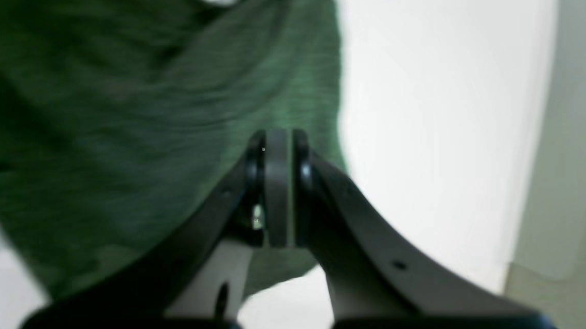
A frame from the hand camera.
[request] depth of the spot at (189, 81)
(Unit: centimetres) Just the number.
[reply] 17.8
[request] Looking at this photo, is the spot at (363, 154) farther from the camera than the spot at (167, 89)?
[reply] yes
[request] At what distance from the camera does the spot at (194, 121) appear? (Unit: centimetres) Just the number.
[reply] 18.4
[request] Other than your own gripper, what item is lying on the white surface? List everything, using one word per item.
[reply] Cloth
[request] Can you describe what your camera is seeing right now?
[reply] A crumpled piece of dark green fabric lies on a plain white surface. Dark gripper fingers reach in from the bottom of the view, over the fabric. The picture is rather blurry, and a pale greyish-green area shows along the right edge.
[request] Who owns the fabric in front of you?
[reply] I can't tell who owns it from this photo.
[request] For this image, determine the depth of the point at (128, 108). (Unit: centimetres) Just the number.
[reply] 16.4
